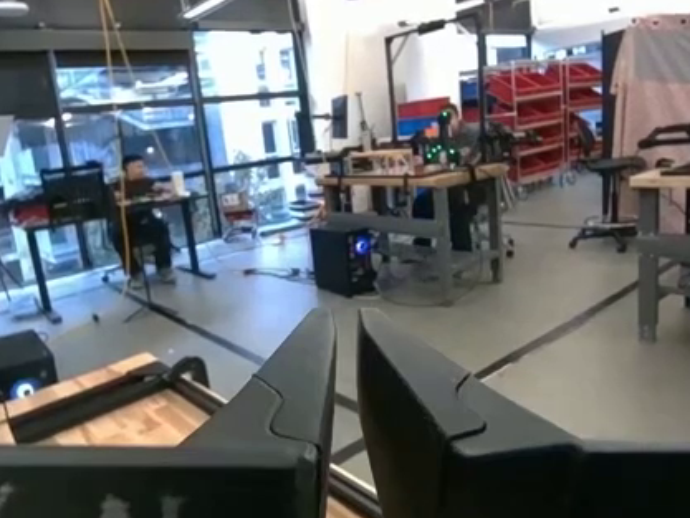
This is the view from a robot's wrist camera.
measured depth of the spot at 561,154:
4.8 m.
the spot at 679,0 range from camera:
4.5 m.
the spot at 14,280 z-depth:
3.8 m.
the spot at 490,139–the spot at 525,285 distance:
0.9 m.
